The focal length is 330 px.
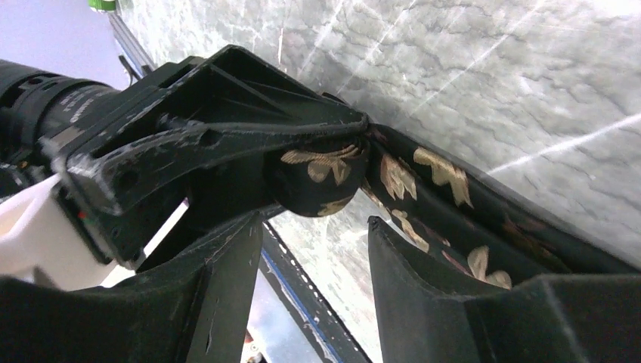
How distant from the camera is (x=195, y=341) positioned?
73 millimetres

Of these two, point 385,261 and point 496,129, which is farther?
point 496,129

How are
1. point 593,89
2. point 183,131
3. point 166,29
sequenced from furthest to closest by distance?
point 166,29 → point 183,131 → point 593,89

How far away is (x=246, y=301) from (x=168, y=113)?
8.1cm

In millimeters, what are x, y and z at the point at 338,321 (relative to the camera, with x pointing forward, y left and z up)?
(320, -11, -138)

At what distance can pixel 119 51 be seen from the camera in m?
0.681

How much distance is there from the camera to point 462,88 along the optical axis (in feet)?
0.412

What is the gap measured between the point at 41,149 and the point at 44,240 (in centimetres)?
5.3

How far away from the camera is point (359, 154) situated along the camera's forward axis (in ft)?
0.529

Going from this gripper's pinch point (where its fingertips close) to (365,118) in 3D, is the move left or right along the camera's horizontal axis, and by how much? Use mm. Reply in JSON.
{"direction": "right", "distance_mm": 26}

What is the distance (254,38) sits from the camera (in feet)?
0.771

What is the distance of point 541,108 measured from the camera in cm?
10.7

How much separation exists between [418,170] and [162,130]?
4.25 inches

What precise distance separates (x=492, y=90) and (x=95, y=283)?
18.0 centimetres

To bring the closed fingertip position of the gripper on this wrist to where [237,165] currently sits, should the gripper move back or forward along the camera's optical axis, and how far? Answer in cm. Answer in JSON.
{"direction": "forward", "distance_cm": 4.0}

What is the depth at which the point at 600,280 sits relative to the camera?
0.108ft

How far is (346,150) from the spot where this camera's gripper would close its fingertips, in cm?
3.8

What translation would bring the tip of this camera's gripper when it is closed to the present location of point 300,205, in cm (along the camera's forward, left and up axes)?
(1.5, 0.7, 0.6)

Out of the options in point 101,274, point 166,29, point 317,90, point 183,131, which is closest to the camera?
point 183,131

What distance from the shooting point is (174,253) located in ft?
0.510

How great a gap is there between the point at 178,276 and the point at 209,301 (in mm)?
10

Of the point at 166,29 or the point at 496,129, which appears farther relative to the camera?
the point at 166,29

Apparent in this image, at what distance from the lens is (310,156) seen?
151 millimetres

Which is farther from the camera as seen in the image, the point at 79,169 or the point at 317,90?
the point at 317,90

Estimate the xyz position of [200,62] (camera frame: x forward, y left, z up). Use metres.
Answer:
(0.165, 0.064, 0.060)

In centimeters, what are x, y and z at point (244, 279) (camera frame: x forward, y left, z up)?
(11.5, 2.9, -3.5)

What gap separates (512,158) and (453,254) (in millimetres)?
49
